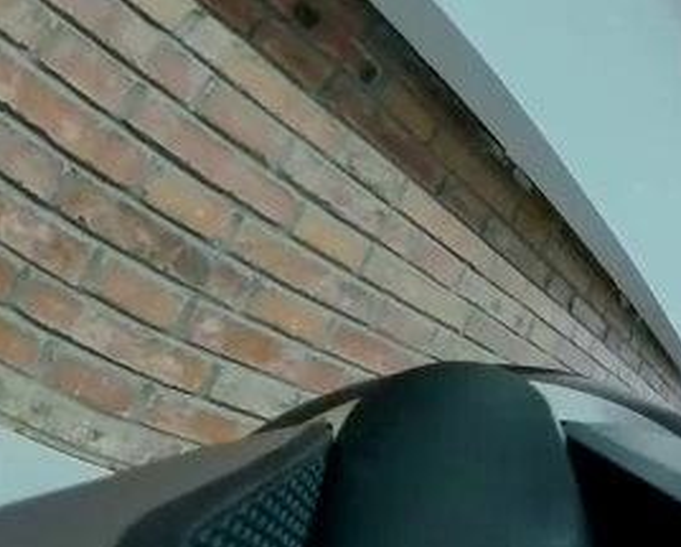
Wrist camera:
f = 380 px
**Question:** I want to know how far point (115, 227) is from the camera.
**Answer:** About 42.1 cm.

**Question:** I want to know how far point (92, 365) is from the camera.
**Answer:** About 42.8 cm.

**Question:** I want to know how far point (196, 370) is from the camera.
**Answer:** About 48.0 cm.

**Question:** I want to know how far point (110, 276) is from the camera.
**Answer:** About 42.6 cm.

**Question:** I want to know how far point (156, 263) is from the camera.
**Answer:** About 44.5 cm.

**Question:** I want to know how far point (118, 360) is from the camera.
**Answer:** About 43.9 cm.

